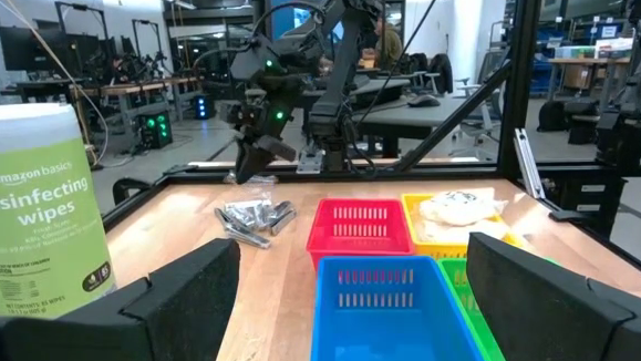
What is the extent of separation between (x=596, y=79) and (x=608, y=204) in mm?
4317

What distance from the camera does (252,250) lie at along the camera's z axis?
52.2 cm

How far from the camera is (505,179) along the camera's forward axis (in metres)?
0.765

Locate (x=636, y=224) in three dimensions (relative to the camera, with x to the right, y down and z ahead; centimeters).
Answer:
(197.1, 27.3, 222.4)

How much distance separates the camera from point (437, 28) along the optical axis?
159.81 inches

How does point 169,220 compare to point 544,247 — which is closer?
point 544,247

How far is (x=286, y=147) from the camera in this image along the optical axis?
584 millimetres

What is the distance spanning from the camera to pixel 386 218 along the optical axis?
0.539 m

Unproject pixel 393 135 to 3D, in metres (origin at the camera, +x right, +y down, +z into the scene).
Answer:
(0.248, -0.152, 1.222)

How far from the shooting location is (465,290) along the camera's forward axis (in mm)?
375

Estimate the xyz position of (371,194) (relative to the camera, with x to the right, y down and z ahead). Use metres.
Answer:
(0.102, 0.028, 0.724)

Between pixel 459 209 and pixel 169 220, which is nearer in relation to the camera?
pixel 459 209

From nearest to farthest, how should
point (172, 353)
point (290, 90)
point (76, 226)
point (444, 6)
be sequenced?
point (172, 353) < point (76, 226) < point (290, 90) < point (444, 6)

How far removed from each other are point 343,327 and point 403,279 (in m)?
0.080

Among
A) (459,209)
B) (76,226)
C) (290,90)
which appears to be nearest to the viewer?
(76,226)

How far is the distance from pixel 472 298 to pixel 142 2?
5.479 meters

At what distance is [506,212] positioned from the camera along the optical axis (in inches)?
24.24

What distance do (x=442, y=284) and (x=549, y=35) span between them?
545.8 cm

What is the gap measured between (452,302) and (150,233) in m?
0.482

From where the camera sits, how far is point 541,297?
75 mm

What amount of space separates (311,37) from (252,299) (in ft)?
1.450

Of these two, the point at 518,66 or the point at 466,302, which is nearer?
the point at 466,302

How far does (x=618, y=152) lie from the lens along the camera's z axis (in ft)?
2.357
